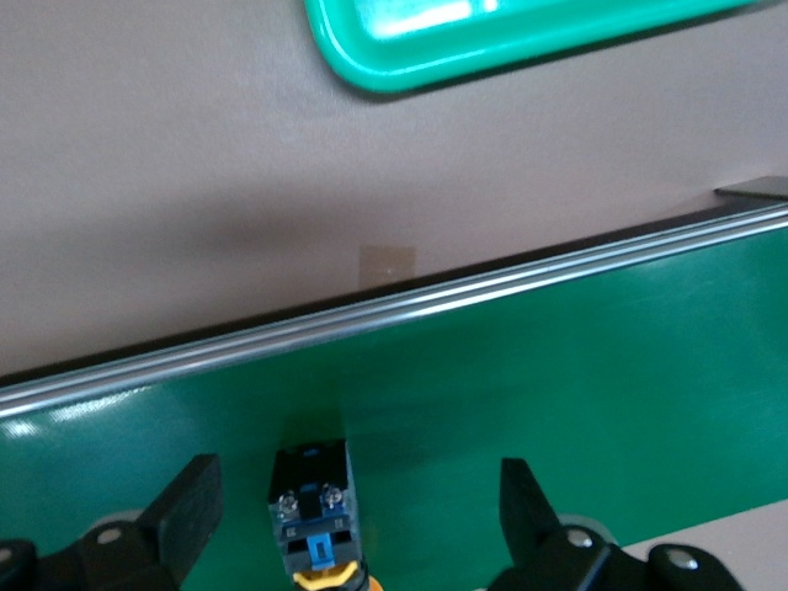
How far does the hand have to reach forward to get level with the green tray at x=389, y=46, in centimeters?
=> Around 6.5 centimeters
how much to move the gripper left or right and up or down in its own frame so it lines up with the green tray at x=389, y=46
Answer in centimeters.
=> 0.8 centimeters right and 16.5 centimeters up
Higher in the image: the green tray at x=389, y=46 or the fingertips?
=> The green tray at x=389, y=46
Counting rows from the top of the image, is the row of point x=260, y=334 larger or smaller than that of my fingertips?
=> Smaller
